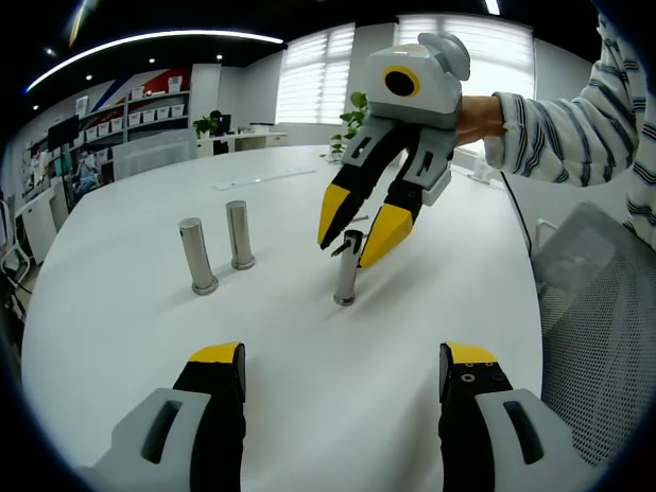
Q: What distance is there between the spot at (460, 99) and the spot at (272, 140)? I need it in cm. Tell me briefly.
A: 335.8 centimetres
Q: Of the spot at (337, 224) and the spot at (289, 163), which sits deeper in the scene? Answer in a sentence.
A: The spot at (289, 163) is further.
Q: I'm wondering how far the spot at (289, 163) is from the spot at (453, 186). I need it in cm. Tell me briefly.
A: About 60.6 centimetres.
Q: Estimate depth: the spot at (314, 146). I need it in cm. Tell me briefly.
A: 124.1 centimetres, roughly.
